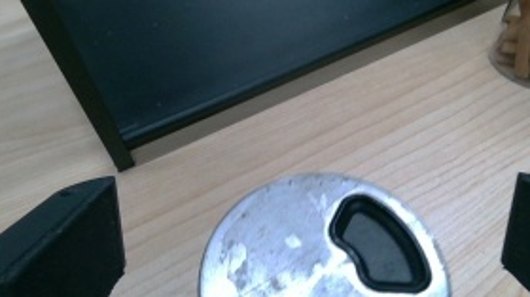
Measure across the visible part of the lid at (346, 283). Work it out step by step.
Actual size ≈ 5.0 cm
Endpoints: (199, 283), (449, 283)
Apparent size = 449 - 199 = 250 px
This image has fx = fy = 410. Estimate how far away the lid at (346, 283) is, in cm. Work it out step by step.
Distance = focal length · actual size / apparent size = 410 · 5.0 / 250 = 8.2 cm
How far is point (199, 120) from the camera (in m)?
0.240
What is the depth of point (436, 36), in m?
0.275
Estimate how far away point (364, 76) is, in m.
0.253
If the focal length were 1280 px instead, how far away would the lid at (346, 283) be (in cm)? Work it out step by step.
Distance = focal length · actual size / apparent size = 1280 · 5.0 / 250 = 25.6 cm
